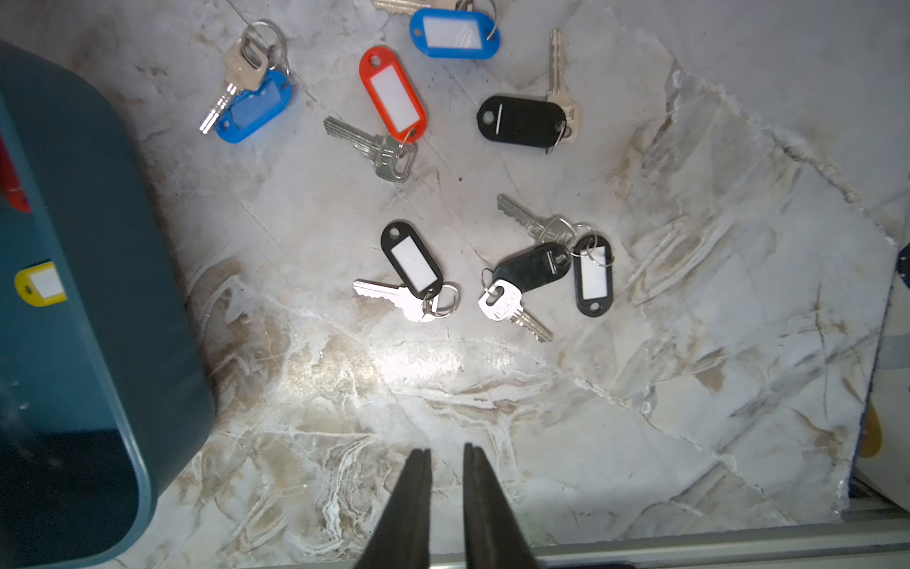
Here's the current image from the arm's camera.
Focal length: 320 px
(1) Compute the distance between the fingertips and the blue-tagged key at (254,107). Measure in cm.
Solution: 19.0
(2) What is the depth gap between the gripper fingertips and the black-tagged key at (516,121), along the approach direction only? Measure in cm.
Solution: 13.1
(3) From where the fingers are now, what move reaches the red-tagged key at (384,78)? Give all three directions. Measure in cm.
Solution: left: 3.6, then up: 10.3, then forward: 13.6
(4) How should I move — left/right, up/down — so the gripper aims at the black-tagged key at (516,121)? Measure in cm.
Solution: right: 3.6, then up: 8.4
